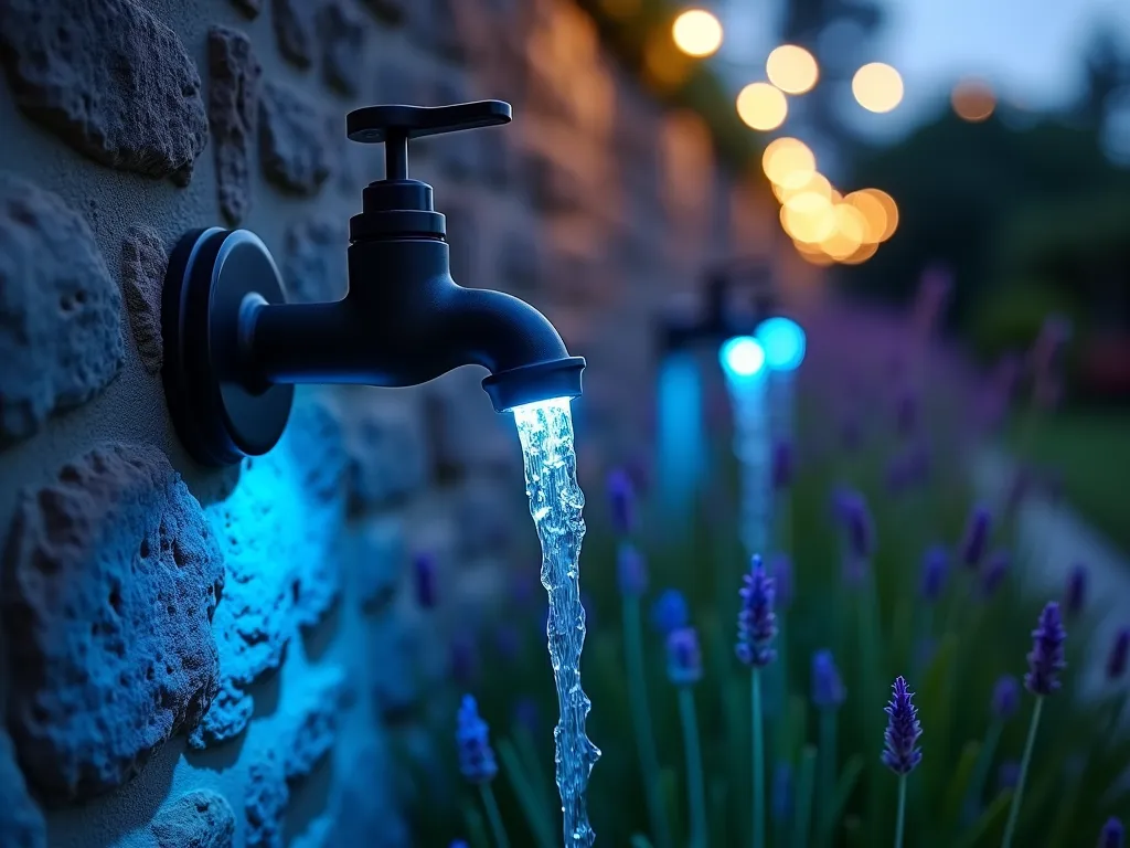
| real-world larger the faucet cross handle at x=418, y=126/the round mounting plate at x=216, y=347 | the round mounting plate |
| point-to-point distance the faucet cross handle at x=418, y=126–the round mounting plate at x=216, y=347 | 0.10m |
